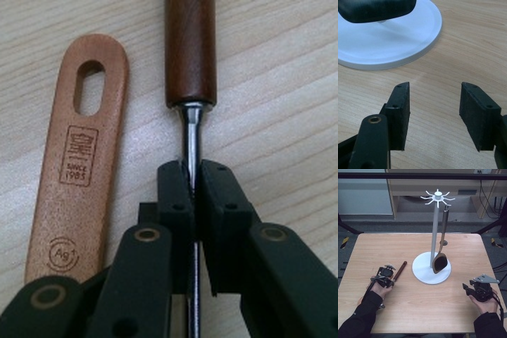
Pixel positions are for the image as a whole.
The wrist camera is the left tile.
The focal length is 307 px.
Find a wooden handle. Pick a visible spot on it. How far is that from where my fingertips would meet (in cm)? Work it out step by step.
Where the fingertips would meet: at (185, 189), depth ≈ 11.4 cm
Wooden handle: at (79, 159), depth ≈ 10.5 cm
Ahead = object depth − fingertip depth = 10.5 − 11.4 = -0.9 cm
Right of the fingertips ≈ -3.7 cm
Down from the fingertips ≈ -1.1 cm
Straight-line distance = √(ahead² + right² + down²) = √((-0.9)² + (-3.7)² + (-1.1)²) = 4.0 cm
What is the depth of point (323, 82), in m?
0.12
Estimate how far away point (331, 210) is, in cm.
11.2
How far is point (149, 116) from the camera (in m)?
0.12
